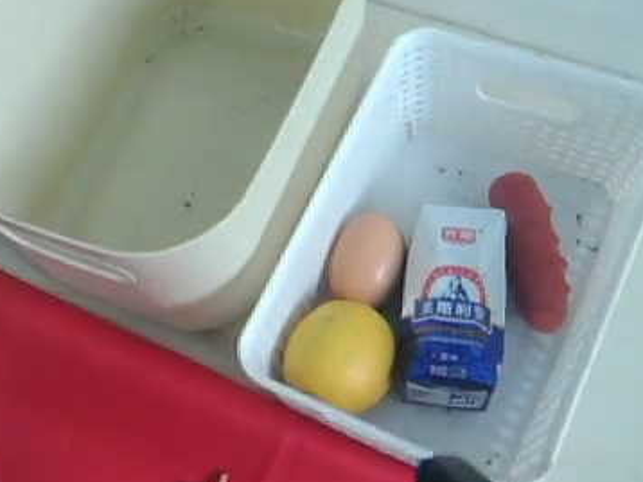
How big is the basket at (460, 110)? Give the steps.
Real span ≈ 21.7 cm
Edges: (377, 448), (534, 52)
Span in the image = √((534 - 377)² + (448 - 52)²) = 426 px
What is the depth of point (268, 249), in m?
0.472
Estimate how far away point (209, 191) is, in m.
0.555
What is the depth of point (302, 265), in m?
0.459
